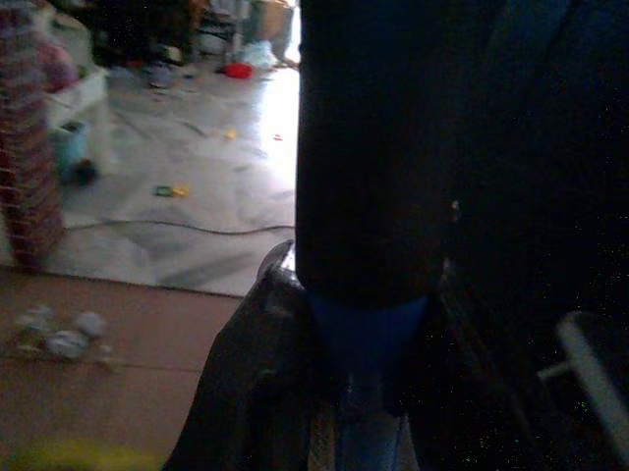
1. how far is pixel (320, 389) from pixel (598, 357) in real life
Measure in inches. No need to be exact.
~32in
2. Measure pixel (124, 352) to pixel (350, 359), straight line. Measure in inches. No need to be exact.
~40in
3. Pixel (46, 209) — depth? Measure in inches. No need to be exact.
~42in
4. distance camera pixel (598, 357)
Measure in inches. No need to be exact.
~27in
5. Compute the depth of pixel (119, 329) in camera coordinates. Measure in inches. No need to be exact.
~39in
